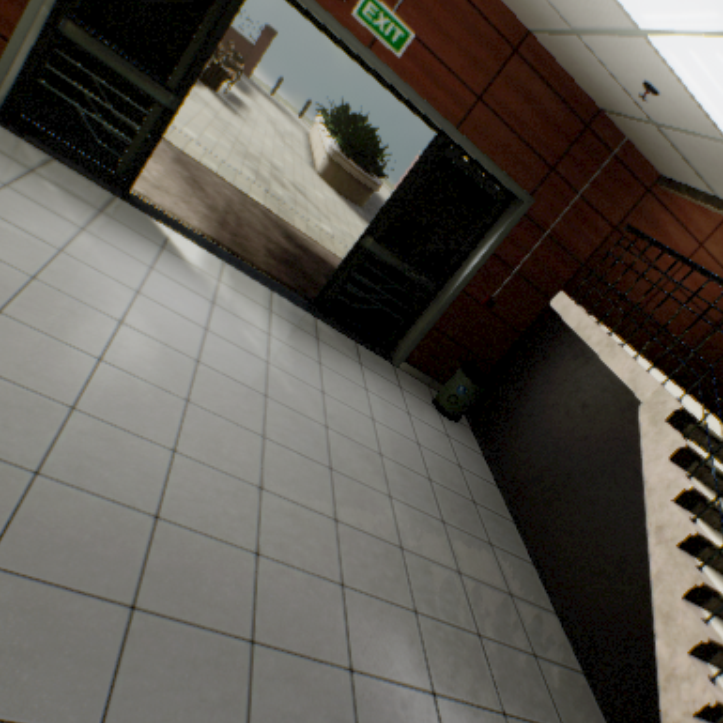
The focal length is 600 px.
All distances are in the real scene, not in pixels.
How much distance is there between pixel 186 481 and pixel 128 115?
3755 mm

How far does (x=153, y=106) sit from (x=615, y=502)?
200 inches

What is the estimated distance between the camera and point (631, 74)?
411 cm

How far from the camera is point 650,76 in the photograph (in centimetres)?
387

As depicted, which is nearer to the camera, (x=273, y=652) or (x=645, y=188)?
(x=273, y=652)

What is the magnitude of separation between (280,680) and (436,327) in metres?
4.45

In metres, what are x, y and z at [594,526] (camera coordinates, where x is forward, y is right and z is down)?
(4.53, 1.87, 1.32)

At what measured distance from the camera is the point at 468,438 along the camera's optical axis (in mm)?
6216

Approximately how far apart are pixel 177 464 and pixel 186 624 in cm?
93

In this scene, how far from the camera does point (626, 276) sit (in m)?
6.38

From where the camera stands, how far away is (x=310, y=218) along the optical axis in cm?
1276

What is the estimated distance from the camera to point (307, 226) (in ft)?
39.1

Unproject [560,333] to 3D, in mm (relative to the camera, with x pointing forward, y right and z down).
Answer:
(6170, 2147, -297)

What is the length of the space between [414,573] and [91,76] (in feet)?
15.5

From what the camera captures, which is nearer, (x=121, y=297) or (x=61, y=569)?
(x=61, y=569)

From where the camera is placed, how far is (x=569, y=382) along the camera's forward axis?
565cm

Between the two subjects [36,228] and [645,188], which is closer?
[36,228]

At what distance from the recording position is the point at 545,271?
6.27 m

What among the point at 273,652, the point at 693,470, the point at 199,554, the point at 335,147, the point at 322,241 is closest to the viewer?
the point at 273,652

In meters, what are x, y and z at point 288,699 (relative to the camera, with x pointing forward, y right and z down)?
(2.45, -0.28, 1.36)

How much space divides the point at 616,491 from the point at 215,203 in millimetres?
5288

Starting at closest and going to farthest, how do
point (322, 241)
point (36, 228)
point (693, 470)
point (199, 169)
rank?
point (693, 470) < point (36, 228) < point (199, 169) < point (322, 241)

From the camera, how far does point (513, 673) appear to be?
3.43m
